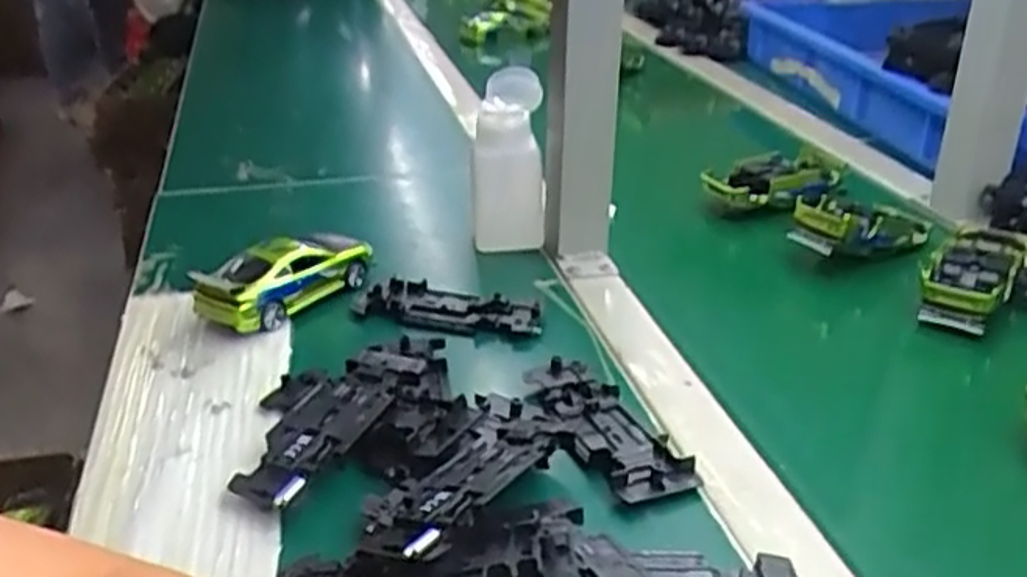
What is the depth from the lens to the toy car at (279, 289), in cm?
63.8
